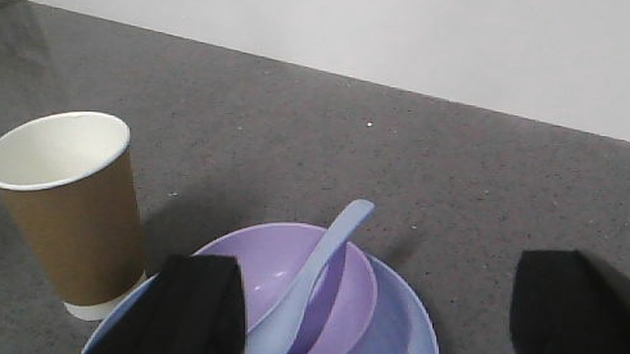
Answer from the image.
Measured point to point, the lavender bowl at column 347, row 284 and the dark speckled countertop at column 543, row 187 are 0.23 m apart.
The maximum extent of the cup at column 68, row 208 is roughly 0.14 m.
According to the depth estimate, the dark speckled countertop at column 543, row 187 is 0.59 m from the camera.
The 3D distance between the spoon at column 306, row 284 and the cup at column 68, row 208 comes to 0.16 m.
